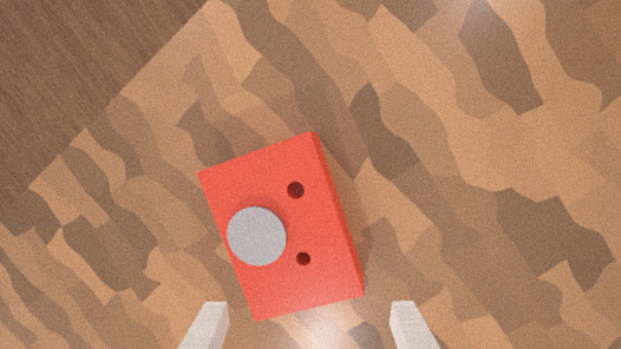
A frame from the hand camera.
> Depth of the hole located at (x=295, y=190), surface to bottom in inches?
0.8 inches
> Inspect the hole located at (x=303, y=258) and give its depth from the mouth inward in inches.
0.8 inches
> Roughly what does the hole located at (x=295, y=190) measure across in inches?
0.5 inches
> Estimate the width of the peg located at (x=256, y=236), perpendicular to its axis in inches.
1.8 inches
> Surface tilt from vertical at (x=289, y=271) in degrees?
90°
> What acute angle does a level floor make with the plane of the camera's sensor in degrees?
11°
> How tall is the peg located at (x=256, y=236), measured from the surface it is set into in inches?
0.3 inches
